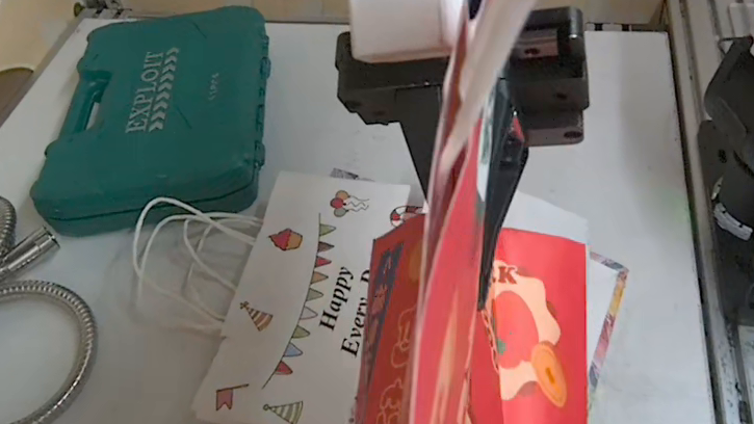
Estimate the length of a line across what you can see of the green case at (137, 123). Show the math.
Real span ≈ 18.9 cm
Edges: (58, 135), (263, 104)
Span in pixels = √((263 - 58)² + (135 - 104)²) = 207 px
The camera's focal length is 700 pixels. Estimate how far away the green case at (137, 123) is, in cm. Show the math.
Depth = focal length · real span / span in pixels = 700 · 18.9 / 207 = 63.9 cm
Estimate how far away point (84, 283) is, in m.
0.59
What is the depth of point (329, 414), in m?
0.47
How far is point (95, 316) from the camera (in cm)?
57.0
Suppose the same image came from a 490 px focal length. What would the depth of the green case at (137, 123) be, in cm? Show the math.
Depth = focal length · real span / span in pixels = 490 · 18.9 / 207 = 44.7 cm
